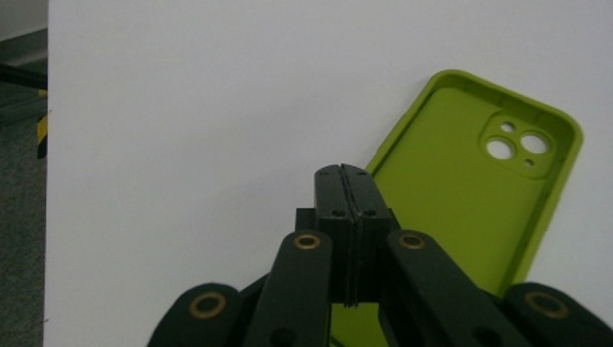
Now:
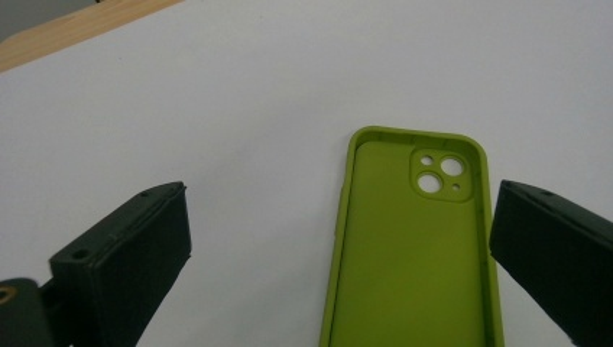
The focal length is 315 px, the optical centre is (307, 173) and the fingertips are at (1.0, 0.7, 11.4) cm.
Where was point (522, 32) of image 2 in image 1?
out of view
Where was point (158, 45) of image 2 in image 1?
out of view
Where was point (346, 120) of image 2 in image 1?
[428, 64]
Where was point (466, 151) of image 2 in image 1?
[558, 134]
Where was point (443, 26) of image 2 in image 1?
out of view
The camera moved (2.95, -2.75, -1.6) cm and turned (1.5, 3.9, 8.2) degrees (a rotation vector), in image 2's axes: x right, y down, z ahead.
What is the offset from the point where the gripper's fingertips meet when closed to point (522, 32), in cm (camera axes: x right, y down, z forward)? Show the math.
Same point in image 1: out of view, so can't triangulate
Depth by eye ~ 24.1 cm
Right of the camera ~ 16.7 cm
Down from the camera ~ -10.9 cm
From the fingertips = (right, down, depth) - fingertips = (16.7, -10.9, 24.1) - (1.0, 0.7, 11.4) = (15.7, -11.6, 12.7) cm
Between the fingers? no
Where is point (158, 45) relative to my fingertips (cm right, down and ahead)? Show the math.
Same point in image 1: out of view, so can't triangulate
Depth by eye ~ 26.8 cm
Right of the camera ~ -12.8 cm
Down from the camera ~ -11.0 cm
From the fingertips = (right, down, depth) - fingertips = (-12.8, -11.0, 26.8) - (1.0, 0.7, 11.4) = (-13.8, -11.7, 15.4) cm
Between the fingers? no
